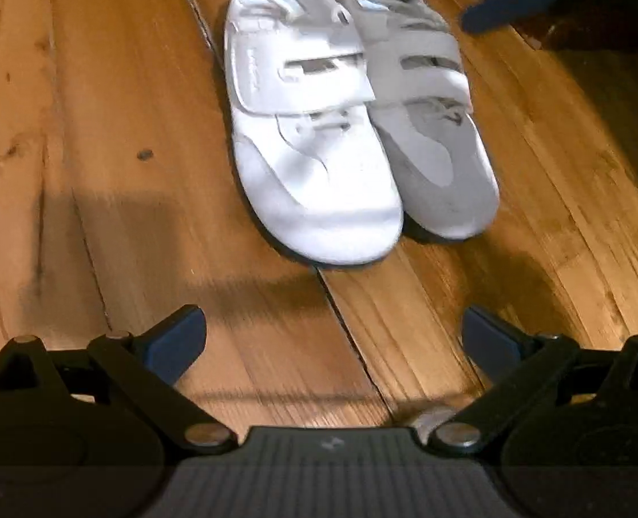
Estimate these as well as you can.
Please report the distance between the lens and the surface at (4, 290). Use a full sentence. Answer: The z-distance from the camera to the surface at (4, 290) is 21.1 cm.
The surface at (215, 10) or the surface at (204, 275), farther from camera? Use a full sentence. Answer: Seen from the camera, of the surface at (215, 10) and the surface at (204, 275) the further one is the surface at (215, 10).
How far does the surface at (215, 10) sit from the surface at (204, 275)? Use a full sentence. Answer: The estimated distance from the surface at (215, 10) to the surface at (204, 275) is 24.8 cm.
